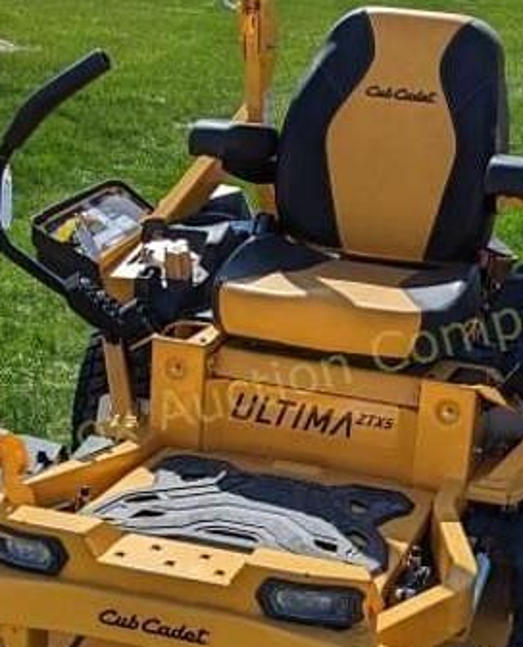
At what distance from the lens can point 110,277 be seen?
4.19m

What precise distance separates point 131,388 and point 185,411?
19.8 inches

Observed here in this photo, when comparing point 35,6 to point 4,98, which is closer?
point 4,98

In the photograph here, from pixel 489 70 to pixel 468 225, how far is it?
1.46 ft

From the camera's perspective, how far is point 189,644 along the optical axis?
106 inches

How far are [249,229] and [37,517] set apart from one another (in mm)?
1800

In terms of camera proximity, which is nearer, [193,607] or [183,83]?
[193,607]

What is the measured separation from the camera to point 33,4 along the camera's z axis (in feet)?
64.4

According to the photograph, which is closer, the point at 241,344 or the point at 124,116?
the point at 241,344

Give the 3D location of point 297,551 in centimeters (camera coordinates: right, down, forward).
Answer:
(8, 48, 293)

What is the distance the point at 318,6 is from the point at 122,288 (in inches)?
667

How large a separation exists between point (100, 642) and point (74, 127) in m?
7.85

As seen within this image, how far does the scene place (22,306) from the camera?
641cm

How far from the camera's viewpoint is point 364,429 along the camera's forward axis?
11.1 ft

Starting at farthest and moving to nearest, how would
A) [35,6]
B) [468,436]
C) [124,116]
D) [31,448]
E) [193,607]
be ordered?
1. [35,6]
2. [124,116]
3. [31,448]
4. [468,436]
5. [193,607]

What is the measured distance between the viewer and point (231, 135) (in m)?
4.14

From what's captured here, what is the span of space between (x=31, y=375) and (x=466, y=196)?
233 centimetres

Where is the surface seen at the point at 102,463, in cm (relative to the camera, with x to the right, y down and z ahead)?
(-38, 34, 334)

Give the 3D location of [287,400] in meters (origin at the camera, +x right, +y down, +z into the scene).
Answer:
(0.06, 0.19, 3.45)

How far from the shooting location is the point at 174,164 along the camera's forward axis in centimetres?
988

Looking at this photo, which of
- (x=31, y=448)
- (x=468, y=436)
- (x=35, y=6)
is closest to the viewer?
(x=468, y=436)

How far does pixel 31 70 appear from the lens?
13.2m

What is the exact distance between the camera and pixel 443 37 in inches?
155
